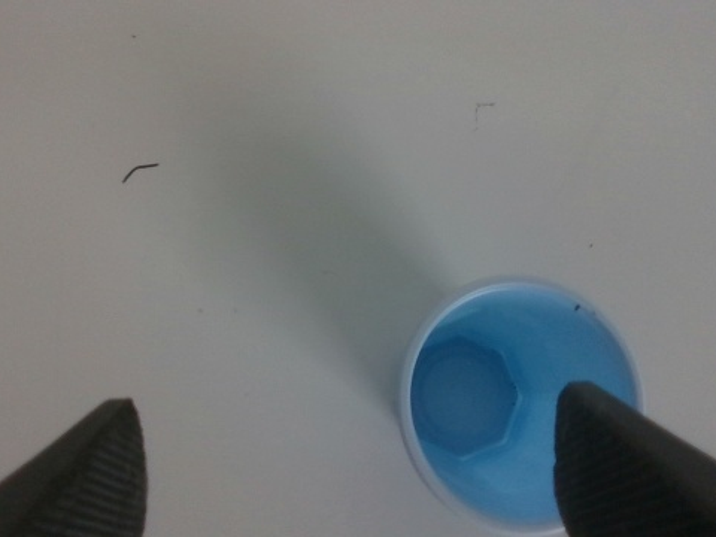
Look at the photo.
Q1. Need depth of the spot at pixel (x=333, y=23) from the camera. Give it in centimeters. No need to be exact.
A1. 30

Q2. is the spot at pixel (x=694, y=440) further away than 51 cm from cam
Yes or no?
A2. no

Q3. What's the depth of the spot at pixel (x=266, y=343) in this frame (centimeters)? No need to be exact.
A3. 27

